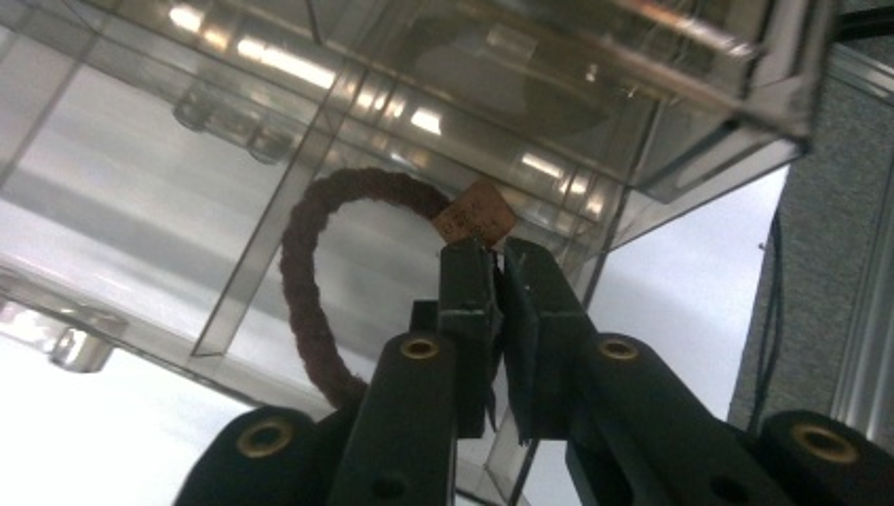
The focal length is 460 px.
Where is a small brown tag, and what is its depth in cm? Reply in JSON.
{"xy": [479, 216], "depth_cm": 9.6}
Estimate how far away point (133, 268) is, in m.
0.15
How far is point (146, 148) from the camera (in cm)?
15.9
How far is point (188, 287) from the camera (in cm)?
15.0
